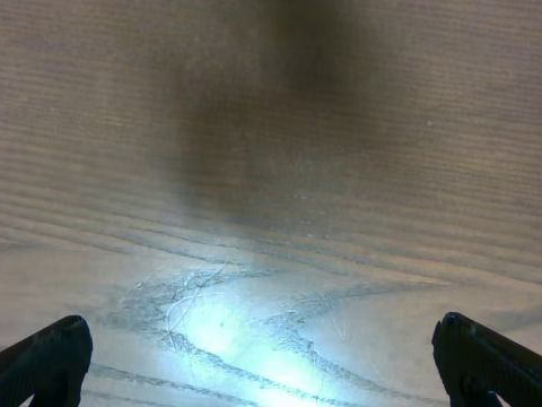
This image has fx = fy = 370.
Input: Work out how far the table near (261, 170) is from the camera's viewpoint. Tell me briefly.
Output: Estimated at 224 mm.
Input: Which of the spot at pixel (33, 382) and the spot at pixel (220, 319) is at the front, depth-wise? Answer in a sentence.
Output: The spot at pixel (33, 382) is closer.
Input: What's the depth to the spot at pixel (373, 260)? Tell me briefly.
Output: Close to 227 mm.
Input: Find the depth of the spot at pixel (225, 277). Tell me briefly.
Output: About 224 mm from the camera.
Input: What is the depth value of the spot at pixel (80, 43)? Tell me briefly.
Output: Depth: 219 mm.
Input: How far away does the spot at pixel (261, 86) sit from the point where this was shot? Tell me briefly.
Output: About 223 mm.
